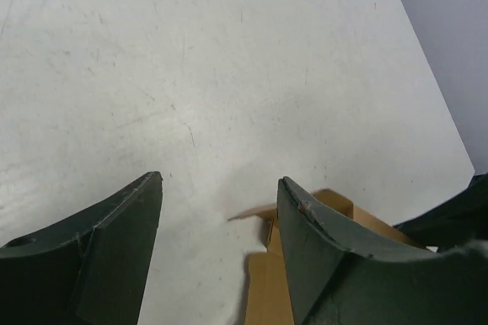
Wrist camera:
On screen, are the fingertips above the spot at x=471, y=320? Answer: yes
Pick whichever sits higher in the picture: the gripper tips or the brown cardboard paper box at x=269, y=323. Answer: the gripper tips
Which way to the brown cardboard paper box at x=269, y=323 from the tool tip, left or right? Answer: right
